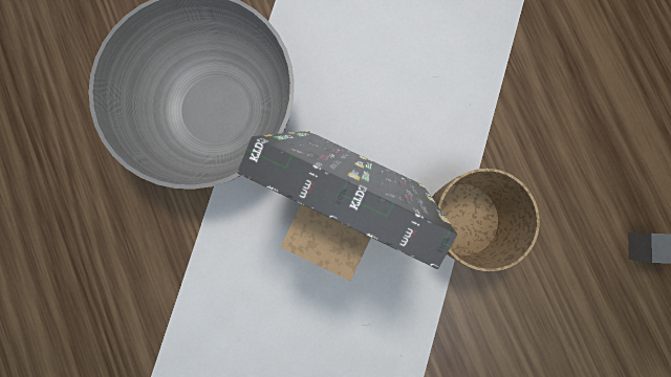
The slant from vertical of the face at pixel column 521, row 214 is 4°.
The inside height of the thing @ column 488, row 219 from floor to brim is 2.0 inches.
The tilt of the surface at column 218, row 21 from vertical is 26°.
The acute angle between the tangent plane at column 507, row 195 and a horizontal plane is 85°.
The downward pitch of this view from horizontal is 85°.
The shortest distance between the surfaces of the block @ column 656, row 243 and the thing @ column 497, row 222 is 4.3 inches.
